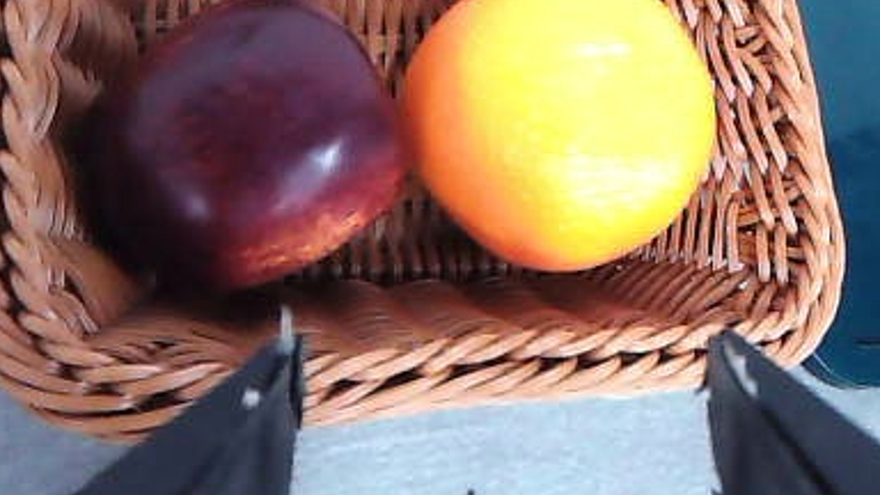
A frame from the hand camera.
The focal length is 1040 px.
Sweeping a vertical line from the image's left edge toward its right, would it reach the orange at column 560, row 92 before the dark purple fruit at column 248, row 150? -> no
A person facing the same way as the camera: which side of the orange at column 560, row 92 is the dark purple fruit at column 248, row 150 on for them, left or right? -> left
